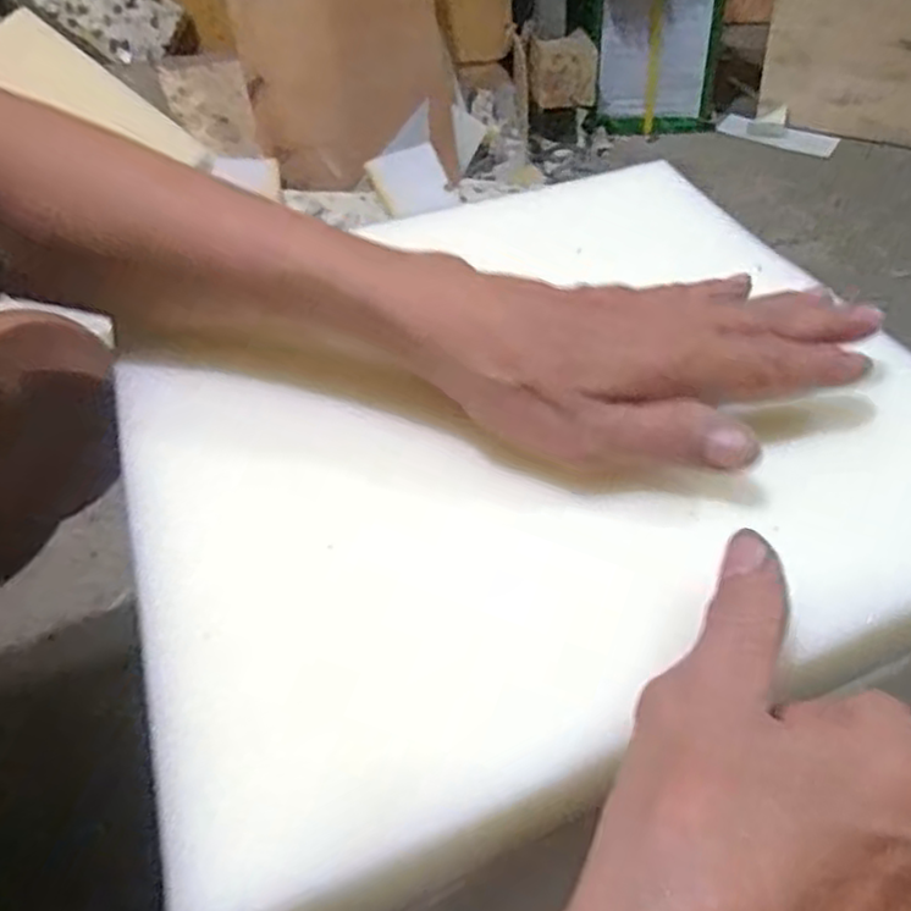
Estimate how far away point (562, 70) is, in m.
1.238
